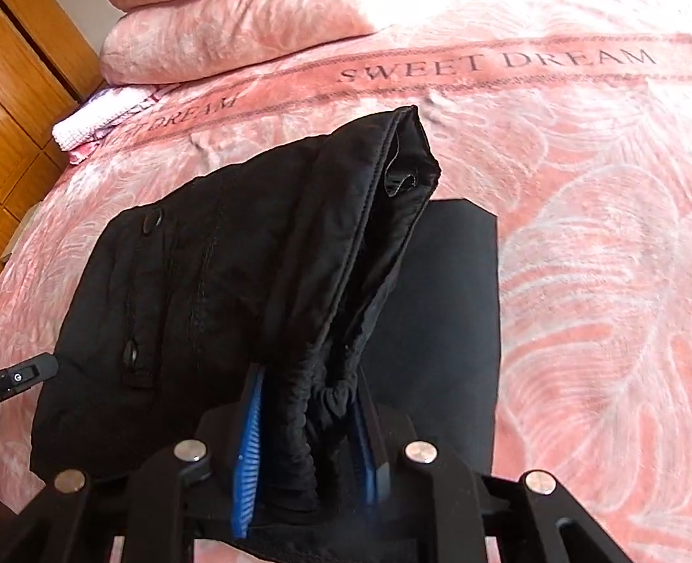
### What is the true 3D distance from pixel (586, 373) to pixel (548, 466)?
0.058 meters.

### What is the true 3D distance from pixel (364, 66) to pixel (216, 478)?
0.521 meters.

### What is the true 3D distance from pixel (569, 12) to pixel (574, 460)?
0.592 meters.

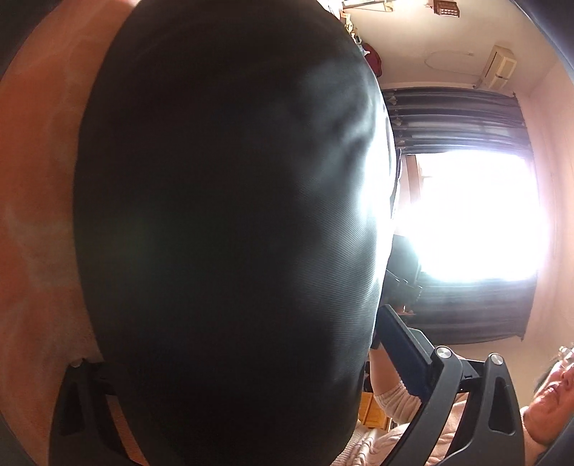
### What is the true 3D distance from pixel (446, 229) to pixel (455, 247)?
0.268 meters.

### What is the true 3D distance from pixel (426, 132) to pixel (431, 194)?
0.714 meters.

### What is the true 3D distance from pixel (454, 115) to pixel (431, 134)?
0.409 meters.

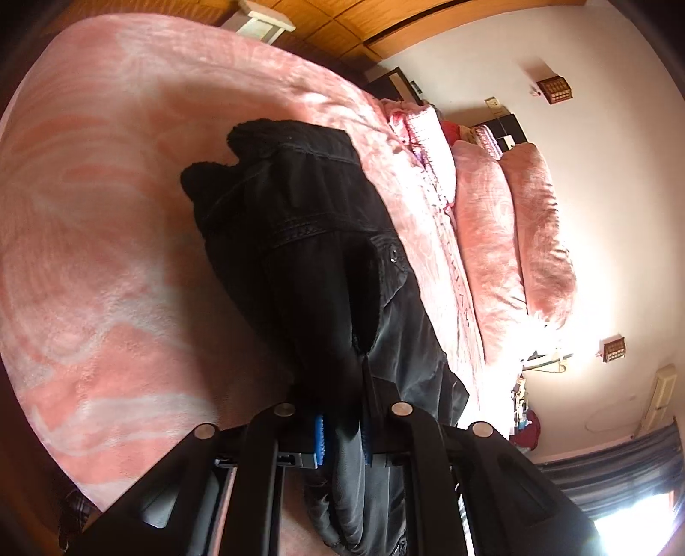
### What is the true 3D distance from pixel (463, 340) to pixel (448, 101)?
1.858 meters.

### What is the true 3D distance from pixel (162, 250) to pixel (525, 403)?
2.601 meters.

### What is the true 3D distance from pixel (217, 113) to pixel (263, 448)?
0.221 meters.

